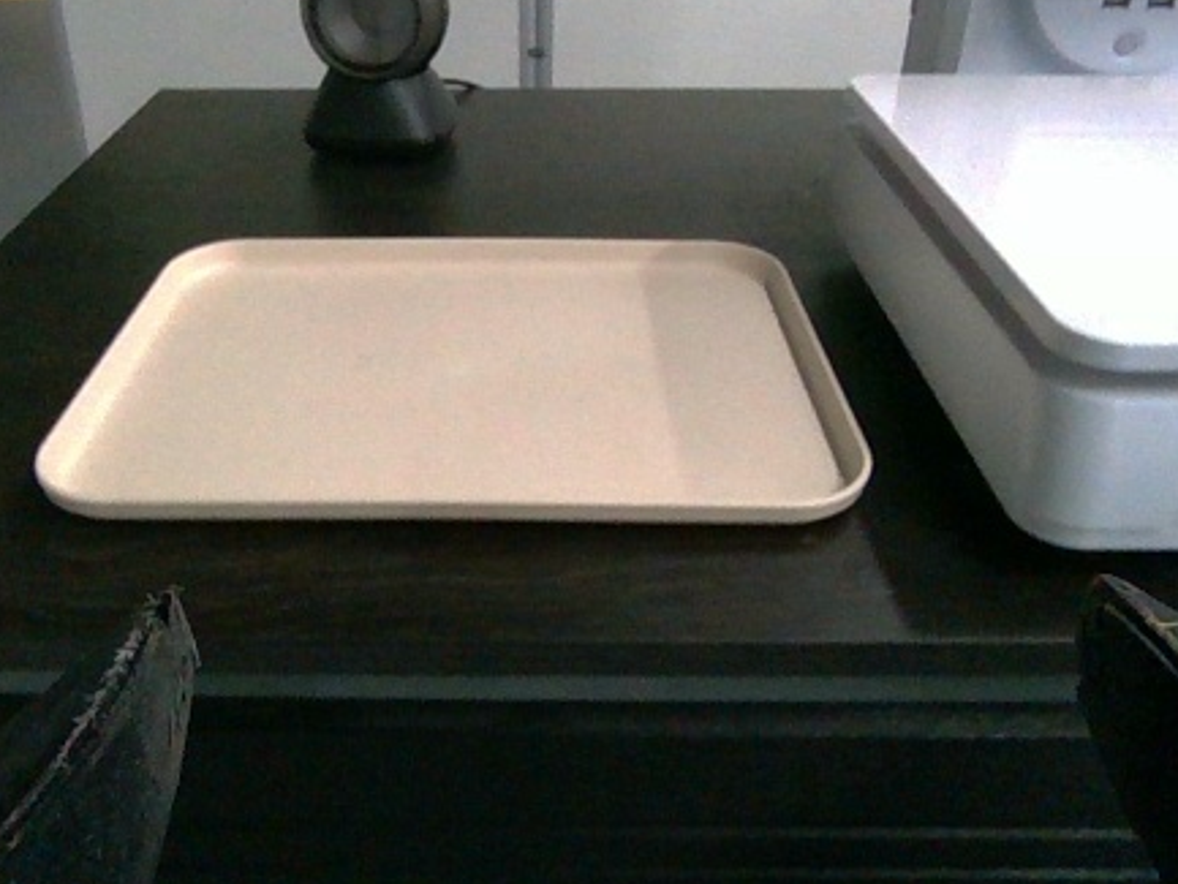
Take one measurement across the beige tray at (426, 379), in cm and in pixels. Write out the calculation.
Physical span ~ 30.6 cm
Edge pixels: (89, 376), (837, 383)
Span in the image = sqrt((837 - 89)**2 + (383 - 376)**2) = 748 px
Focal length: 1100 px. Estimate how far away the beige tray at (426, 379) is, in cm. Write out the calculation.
Depth = focal length * physical span / span in the image = 1100 * 30.6 / 748 = 45.0 cm
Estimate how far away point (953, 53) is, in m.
0.639
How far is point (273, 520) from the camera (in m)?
0.391
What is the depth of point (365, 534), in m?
0.384
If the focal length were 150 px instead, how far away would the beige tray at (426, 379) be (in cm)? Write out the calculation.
Depth = focal length * physical span / span in the image = 150 * 30.6 / 748 = 6.1 cm
